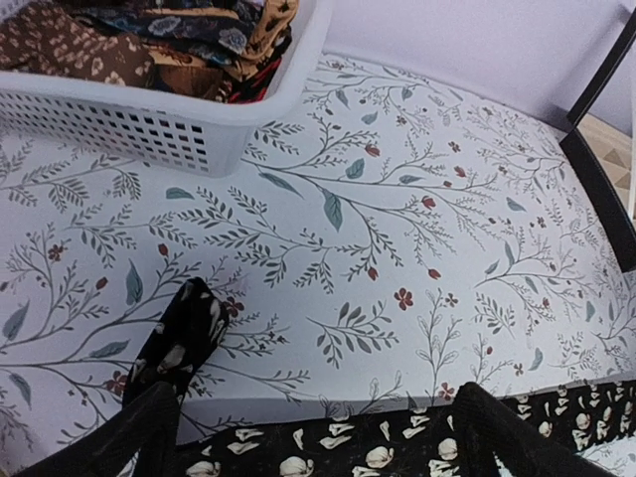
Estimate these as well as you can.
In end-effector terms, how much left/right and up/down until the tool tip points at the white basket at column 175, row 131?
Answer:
8.6 centimeters left / 6.2 centimeters up.
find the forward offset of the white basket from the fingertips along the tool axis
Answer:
~13.4 centimeters.
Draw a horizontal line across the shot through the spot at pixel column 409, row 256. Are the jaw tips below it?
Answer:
Yes.
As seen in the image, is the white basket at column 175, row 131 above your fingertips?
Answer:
Yes.
